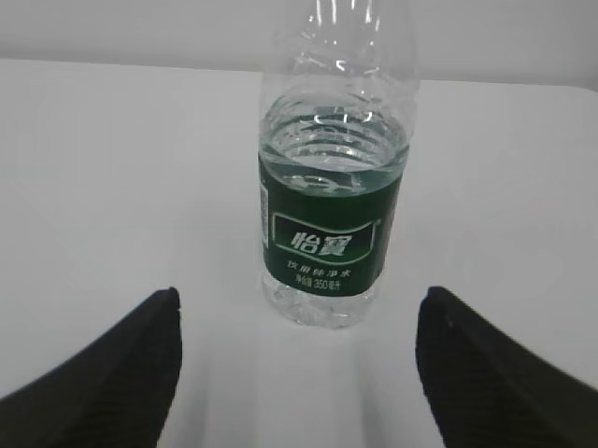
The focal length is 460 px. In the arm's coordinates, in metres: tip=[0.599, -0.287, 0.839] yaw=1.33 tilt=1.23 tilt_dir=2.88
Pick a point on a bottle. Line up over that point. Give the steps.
Bottle: at (335, 206)
Where the gripper would land: (278, 430)
Gap right in the image ≈ 0.016 m
Gap up in the image ≈ 0.051 m
Image right, in the arm's axes = (cos(yaw), sin(yaw)) = (cos(1.33), sin(1.33)) = (0.238, 0.971)
Image up, in the arm's axes = (-sin(yaw), cos(yaw)) = (-0.971, 0.238)
Move = gap right · image right + gap up · image up = 0.016 · (0.238, 0.971) + 0.051 · (-0.971, 0.238) = (-0.046, 0.028) m
Target = tip + move = (0.599, -0.287) + (-0.046, 0.028) = (0.553, -0.259) m
Distance to move = √((-0.046)² + 0.028²) = 0.054 m
Lined up before moving (within 0.02 m)? 0.054 ≥ 0.02, so no
